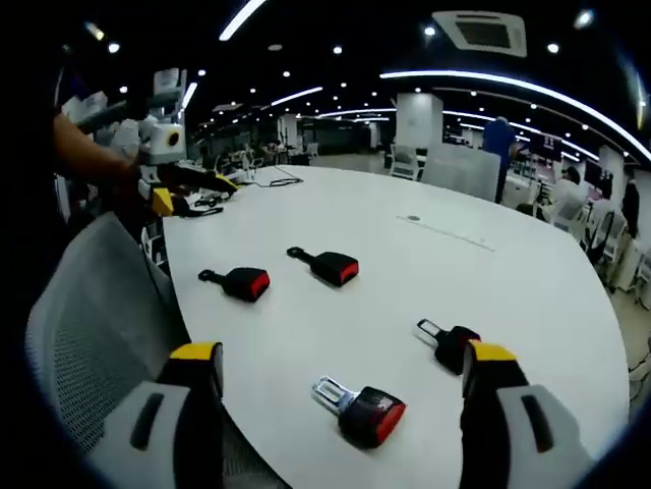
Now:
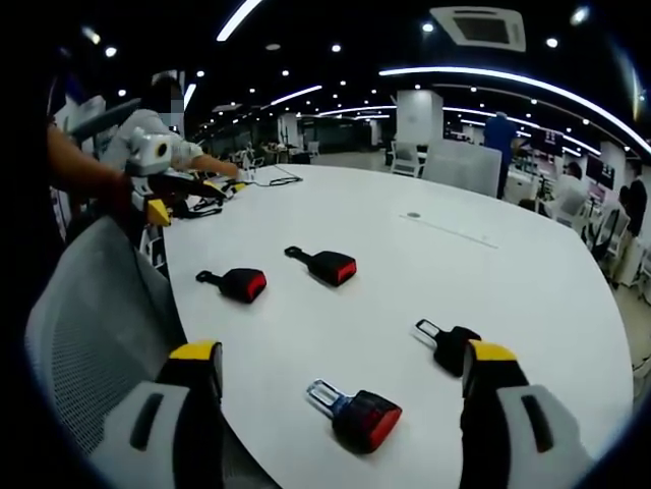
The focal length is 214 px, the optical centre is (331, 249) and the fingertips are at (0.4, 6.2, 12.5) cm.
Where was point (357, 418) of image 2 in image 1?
[363, 413]
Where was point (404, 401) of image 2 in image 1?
[407, 397]
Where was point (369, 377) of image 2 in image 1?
[372, 373]
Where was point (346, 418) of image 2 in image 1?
[352, 414]
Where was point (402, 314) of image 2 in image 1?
[403, 314]
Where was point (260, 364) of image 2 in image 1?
[265, 363]
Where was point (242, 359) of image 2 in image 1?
[246, 357]
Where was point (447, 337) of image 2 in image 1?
[447, 336]
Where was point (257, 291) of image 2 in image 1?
[261, 290]
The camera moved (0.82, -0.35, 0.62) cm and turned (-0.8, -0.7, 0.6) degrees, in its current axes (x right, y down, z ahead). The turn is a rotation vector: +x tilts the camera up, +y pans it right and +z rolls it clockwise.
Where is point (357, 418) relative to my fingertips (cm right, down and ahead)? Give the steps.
Same point in image 1: (363, 413)
Lens distortion: too large to triangulate
Estimated depth ≈ 13.4 cm
Right of the camera ≈ 2.1 cm
Down from the camera ≈ 13.9 cm
From the fingertips = (right, down, depth) - fingertips = (2.1, 13.9, 13.4) - (0.4, 6.2, 12.5) = (1.7, 7.7, 0.9) cm
Between the fingers? no
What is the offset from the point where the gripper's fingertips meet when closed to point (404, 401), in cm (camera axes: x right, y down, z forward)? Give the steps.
Same point in image 1: (407, 397)
Lens distortion: too large to triangulate
Estimated depth ≈ 16.1 cm
Right of the camera ≈ 7.1 cm
Down from the camera ≈ 14.9 cm
From the fingertips = (right, down, depth) - fingertips = (7.1, 14.9, 16.1) - (0.4, 6.2, 12.5) = (6.7, 8.7, 3.6) cm
Between the fingers? no
